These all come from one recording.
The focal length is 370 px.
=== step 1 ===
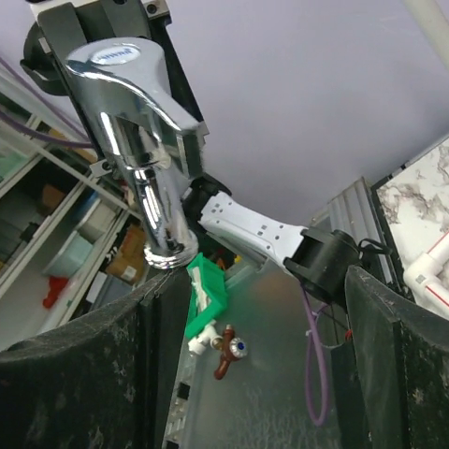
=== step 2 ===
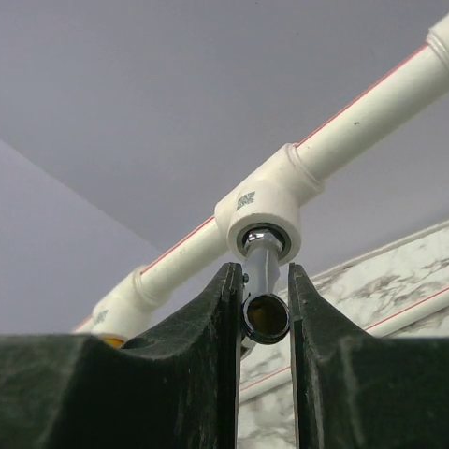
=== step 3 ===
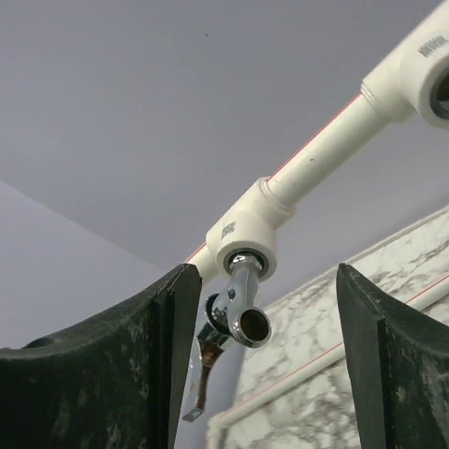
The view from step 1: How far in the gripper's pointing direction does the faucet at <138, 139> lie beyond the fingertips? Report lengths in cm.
The forward offset of the faucet at <138, 139> from the gripper's fingertips along the gripper's pointing direction is 2 cm.
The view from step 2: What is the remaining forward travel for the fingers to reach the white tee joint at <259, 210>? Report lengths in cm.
The axial distance from the jaws to the white tee joint at <259, 210> is 4 cm.
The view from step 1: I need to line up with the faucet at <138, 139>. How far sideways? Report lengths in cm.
The sideways correction needed to align the end effector with the faucet at <138, 139> is 4 cm left.
